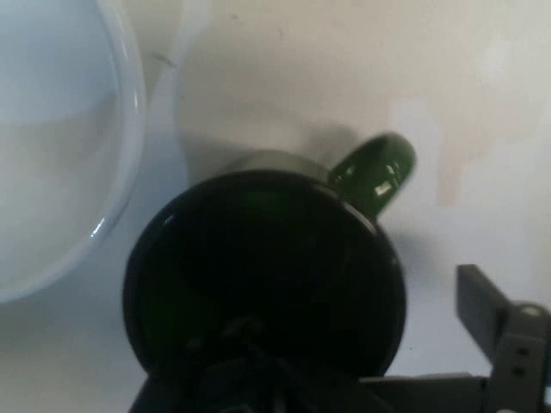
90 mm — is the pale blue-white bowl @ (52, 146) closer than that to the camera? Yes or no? No
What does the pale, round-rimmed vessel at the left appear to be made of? It appears to be made of a glossy, glazed material such as ceramic.
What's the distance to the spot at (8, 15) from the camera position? Around 208 mm.
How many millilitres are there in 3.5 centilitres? 35 millilitres
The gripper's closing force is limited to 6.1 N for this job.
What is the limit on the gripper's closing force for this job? The closing force is limited to 6.1 N.
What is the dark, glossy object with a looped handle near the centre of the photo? A green mug
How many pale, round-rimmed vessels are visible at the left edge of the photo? One
